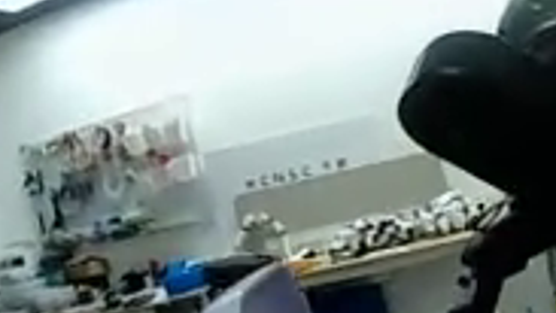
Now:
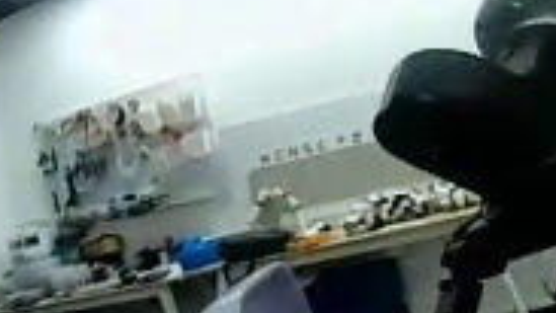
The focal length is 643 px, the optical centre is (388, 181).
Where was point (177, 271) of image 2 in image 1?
[162, 296]
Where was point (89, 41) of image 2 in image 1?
[78, 62]
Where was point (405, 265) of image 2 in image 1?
[389, 292]
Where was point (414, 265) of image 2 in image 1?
[398, 291]
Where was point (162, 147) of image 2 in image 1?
[148, 170]
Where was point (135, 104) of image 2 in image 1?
[121, 127]
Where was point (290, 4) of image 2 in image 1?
[276, 29]
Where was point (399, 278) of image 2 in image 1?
[383, 304]
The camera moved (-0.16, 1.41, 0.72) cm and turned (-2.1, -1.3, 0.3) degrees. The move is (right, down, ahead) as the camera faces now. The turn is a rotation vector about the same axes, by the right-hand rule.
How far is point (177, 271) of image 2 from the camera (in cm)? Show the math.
Match in image 1: (162, 296)
Lens distortion: too large to triangulate
Estimated depth ≈ 270.4 cm
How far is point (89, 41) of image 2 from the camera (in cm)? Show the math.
Match in image 1: (78, 62)
Lens distortion: too large to triangulate
Estimated depth ≈ 340.7 cm
